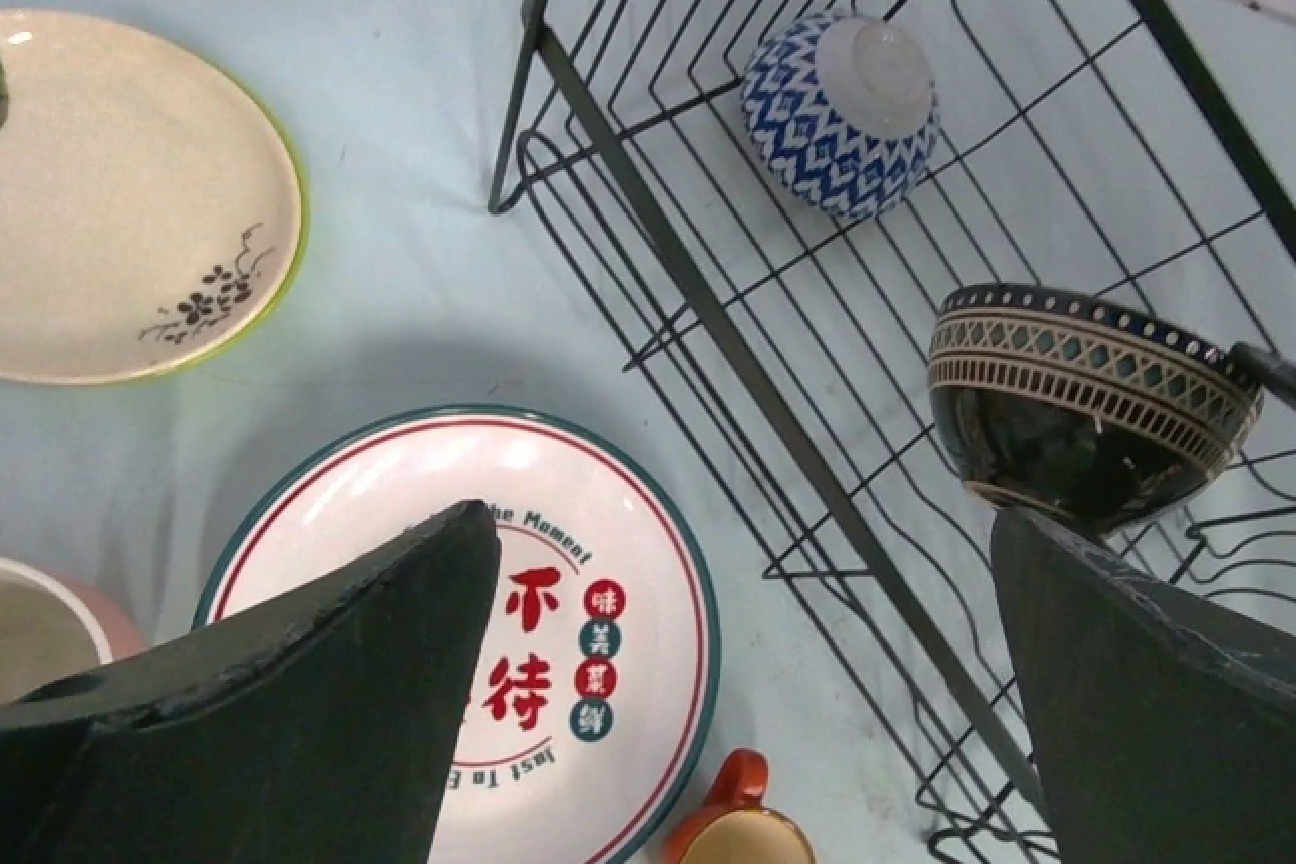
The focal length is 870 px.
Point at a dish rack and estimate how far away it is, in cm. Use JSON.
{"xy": [628, 169], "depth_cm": 27.7}
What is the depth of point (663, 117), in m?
0.444
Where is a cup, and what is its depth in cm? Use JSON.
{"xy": [735, 852], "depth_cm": 34.7}
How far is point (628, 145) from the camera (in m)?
0.439
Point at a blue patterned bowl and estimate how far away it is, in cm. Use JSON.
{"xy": [841, 101], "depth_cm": 43.1}
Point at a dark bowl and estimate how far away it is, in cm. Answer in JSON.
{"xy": [1096, 405], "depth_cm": 25.6}
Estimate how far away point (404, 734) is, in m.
0.111
